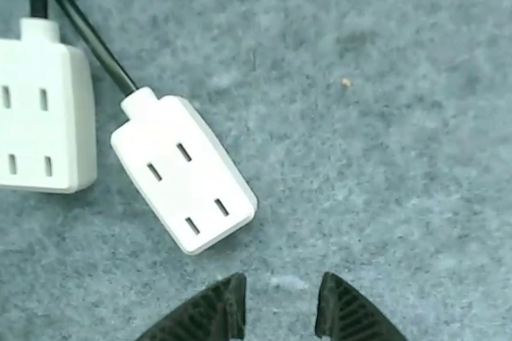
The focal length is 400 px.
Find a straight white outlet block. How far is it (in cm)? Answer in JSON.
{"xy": [40, 107], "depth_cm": 13.2}
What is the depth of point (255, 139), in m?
0.149
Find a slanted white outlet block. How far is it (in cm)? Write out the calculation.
Location: (182, 172)
Opposite edges: (130, 95), (226, 236)
Apparent size = √((226 − 130)² + (236 − 95)²) = 171 px
Physical size ≈ 5.7 cm
Depth = focal length × physical size / apparent size = 400 × 5.7 / 171 = 13.3 cm
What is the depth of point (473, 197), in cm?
14.7
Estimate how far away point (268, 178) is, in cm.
15.2
